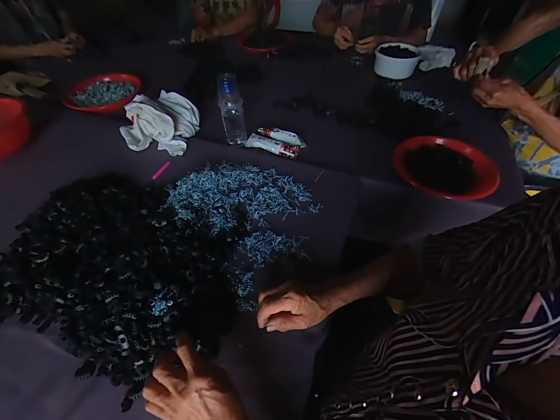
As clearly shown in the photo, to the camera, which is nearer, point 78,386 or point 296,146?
point 78,386

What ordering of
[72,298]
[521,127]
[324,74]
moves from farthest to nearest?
[324,74] > [521,127] > [72,298]

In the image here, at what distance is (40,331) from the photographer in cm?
41.1

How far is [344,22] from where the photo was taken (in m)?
1.059

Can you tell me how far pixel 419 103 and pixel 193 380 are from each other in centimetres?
94.3

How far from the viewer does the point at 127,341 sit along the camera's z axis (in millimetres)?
366

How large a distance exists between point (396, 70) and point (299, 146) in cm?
53.2

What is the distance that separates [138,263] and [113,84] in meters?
0.887

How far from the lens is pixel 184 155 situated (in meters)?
0.692

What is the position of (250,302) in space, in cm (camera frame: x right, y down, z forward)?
(-5.0, 15.7, 43.5)

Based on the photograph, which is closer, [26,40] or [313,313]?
[313,313]

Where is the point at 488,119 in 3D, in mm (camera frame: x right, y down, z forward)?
(622, -271, 772)

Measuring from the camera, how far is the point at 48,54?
1.159 metres

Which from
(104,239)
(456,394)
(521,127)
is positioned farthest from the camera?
(521,127)

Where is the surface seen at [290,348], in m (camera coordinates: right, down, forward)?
(0.016, 0.213, 0.397)

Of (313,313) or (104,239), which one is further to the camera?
(104,239)

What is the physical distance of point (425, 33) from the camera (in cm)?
104.4

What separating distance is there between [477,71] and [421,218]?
0.396 m

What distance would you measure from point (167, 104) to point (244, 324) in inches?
25.45

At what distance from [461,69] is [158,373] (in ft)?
3.000

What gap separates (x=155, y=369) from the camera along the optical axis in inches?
11.66

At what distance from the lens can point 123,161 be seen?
0.667 metres

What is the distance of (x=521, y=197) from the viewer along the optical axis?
64.2 cm
